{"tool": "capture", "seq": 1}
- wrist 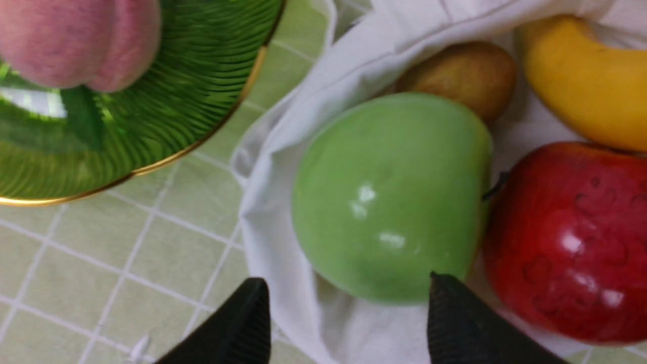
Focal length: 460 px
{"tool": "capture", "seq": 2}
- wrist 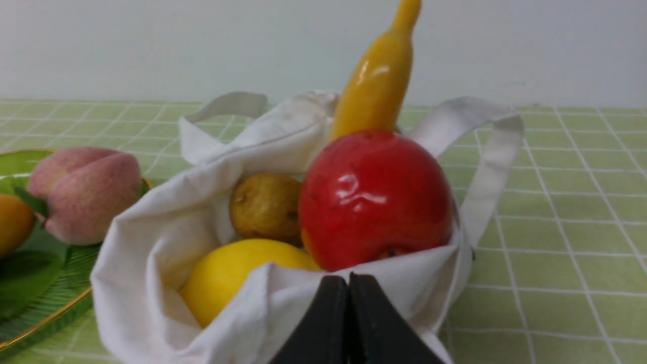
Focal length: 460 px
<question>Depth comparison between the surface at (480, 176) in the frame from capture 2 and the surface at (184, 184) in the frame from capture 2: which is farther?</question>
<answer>the surface at (480, 176) in the frame from capture 2</answer>
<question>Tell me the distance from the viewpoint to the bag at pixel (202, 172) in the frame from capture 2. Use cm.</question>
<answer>27.8 centimeters</answer>
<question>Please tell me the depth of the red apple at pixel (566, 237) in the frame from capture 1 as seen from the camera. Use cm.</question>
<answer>16.6 centimeters</answer>
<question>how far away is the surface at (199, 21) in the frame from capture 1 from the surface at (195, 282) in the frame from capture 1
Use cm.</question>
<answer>15.5 centimeters</answer>
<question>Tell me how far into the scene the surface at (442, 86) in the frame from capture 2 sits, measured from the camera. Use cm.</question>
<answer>56.0 centimeters</answer>
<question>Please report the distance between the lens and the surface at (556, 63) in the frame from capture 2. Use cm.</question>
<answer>53.0 centimeters</answer>
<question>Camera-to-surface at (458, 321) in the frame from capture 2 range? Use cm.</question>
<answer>31.2 centimeters</answer>
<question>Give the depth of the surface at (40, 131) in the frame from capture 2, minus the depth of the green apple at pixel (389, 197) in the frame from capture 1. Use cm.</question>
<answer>39.9 centimeters</answer>
